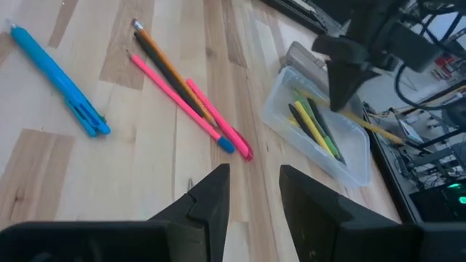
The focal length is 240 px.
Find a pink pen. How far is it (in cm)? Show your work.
Pixel: (238, 141)
Edge pixels: (187, 79), (252, 158)
Span in pixels = √((252 - 187)² + (158 - 79)²) = 102 px
Actual span ≈ 13.7 cm
Distance from the camera = focal length × actual span / span in pixels = 240 × 13.7 / 102 = 32.2 cm
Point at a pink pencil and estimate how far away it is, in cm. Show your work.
Pixel: (223, 143)
Edge pixels: (132, 54), (233, 151)
Span in pixels = √((233 - 132)² + (151 - 54)²) = 140 px
Actual span ≈ 17.4 cm
Distance from the camera = focal length × actual span / span in pixels = 240 × 17.4 / 140 = 29.8 cm
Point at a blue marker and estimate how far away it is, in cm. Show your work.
Pixel: (92, 121)
Edge pixels: (17, 26), (102, 134)
Span in pixels = √((102 - 17)² + (134 - 26)²) = 137 px
Actual span ≈ 13.3 cm
Distance from the camera = focal length × actual span / span in pixels = 240 × 13.3 / 137 = 23.3 cm
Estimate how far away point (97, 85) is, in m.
0.252
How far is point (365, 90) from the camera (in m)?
3.233
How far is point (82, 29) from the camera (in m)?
0.277
